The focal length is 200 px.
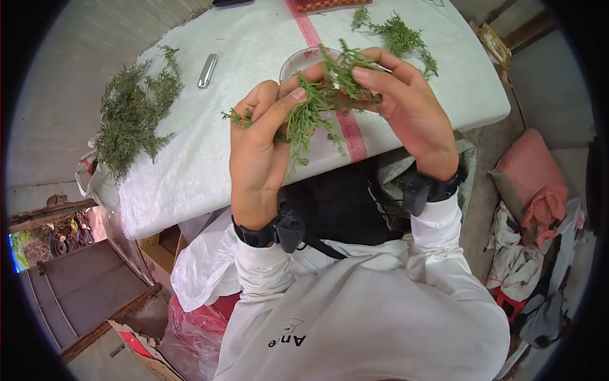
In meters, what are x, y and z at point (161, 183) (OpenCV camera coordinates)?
(-0.299, -0.006, 0.330)

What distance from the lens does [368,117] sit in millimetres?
298

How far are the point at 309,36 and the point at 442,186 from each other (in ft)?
1.128

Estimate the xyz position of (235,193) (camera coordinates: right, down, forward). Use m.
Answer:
(-0.073, 0.007, 0.200)

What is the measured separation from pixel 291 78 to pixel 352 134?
6.28 inches

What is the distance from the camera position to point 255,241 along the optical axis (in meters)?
0.241

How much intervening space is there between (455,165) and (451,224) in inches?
4.59

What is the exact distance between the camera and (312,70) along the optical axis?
0.528ft

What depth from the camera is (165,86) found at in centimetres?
29.3

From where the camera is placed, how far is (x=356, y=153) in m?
0.311

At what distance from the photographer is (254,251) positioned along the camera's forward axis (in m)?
0.258

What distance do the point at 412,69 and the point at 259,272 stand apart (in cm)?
34.1

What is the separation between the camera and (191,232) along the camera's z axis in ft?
2.210

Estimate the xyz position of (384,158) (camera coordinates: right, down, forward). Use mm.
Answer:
(203, -71, 460)

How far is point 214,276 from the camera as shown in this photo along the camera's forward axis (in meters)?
0.513

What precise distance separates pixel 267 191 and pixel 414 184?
0.548ft

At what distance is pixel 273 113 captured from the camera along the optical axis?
0.530 feet

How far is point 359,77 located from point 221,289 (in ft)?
2.718
